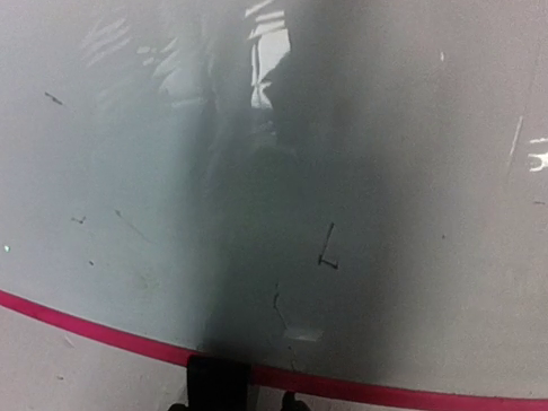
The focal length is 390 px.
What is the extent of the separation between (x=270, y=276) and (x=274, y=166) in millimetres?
29

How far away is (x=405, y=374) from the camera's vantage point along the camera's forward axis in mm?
96

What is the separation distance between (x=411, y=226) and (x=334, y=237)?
21mm

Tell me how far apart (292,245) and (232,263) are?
0.054 feet

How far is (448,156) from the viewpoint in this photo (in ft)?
0.321

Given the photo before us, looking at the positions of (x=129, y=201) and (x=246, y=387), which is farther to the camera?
(x=129, y=201)

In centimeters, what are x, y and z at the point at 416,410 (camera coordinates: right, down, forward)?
(4.3, 5.8, 9.7)

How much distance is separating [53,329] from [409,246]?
0.387ft

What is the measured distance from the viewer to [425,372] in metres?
0.096

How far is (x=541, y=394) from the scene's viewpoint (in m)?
0.089

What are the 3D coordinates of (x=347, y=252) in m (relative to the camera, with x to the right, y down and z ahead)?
(0.019, 0.012, 0.099)

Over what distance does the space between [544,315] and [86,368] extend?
0.143 m

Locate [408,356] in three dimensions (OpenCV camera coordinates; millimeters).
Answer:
(38, 41, 97)

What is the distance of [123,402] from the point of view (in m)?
0.103

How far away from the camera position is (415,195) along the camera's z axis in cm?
9.8

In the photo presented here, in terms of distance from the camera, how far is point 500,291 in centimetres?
9.6

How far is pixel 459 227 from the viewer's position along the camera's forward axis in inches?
3.84

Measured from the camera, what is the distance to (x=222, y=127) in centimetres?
10.3
